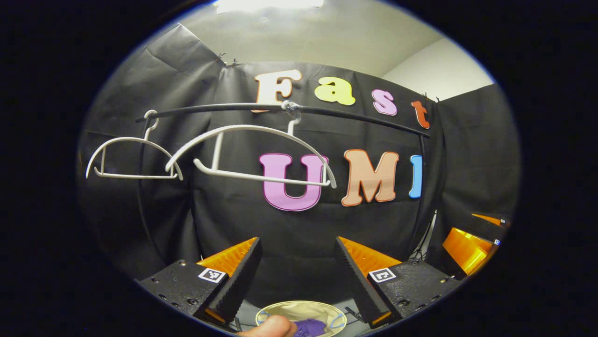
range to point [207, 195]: 597 mm
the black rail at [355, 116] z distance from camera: 316 mm
